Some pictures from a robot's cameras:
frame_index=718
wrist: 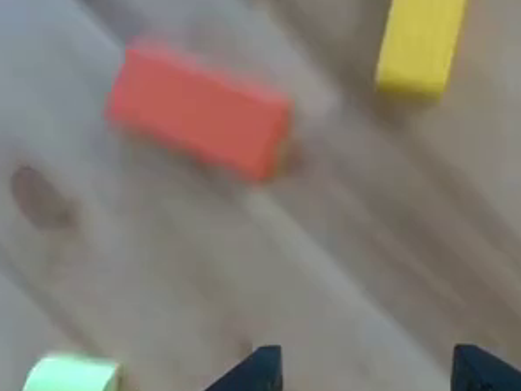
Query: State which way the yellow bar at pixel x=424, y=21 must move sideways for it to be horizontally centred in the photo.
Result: left
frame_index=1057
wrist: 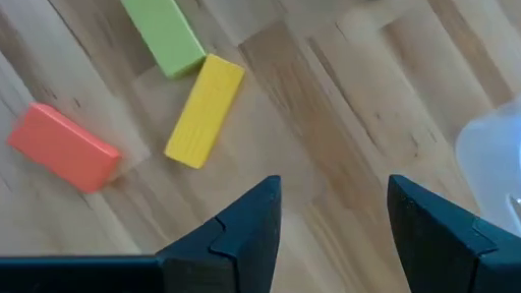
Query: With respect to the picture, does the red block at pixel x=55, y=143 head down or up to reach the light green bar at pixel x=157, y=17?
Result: up
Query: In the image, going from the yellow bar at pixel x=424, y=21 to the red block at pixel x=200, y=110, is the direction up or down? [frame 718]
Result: down
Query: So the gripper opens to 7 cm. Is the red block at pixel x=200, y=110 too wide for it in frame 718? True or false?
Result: false
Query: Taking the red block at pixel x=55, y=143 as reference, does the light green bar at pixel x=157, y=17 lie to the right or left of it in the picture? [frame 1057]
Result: right
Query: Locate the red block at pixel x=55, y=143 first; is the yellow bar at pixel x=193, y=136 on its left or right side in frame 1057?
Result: right
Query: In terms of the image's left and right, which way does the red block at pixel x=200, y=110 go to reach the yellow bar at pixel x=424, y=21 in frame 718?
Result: right
